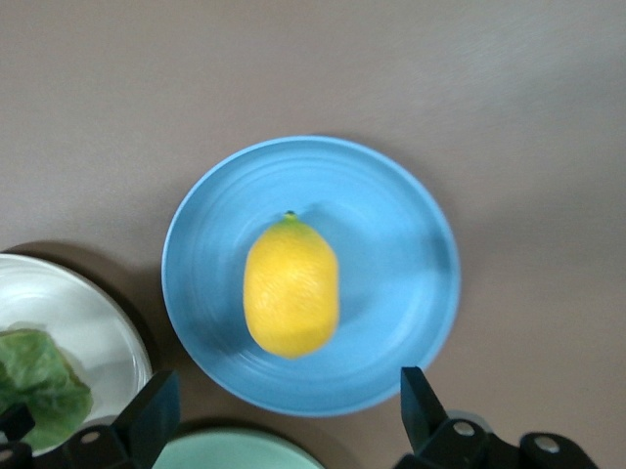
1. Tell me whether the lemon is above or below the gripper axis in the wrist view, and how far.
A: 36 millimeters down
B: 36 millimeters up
B
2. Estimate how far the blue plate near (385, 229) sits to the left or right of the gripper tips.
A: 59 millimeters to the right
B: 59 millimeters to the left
A
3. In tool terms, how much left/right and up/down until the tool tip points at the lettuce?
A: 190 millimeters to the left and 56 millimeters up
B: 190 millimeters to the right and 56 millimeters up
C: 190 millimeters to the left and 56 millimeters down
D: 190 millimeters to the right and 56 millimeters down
C
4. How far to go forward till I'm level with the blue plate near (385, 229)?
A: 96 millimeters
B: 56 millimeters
A
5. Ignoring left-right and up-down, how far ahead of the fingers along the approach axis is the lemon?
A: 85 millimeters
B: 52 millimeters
B
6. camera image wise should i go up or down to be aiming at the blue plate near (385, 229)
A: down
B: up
B
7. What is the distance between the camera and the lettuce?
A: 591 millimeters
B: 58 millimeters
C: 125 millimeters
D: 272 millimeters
D
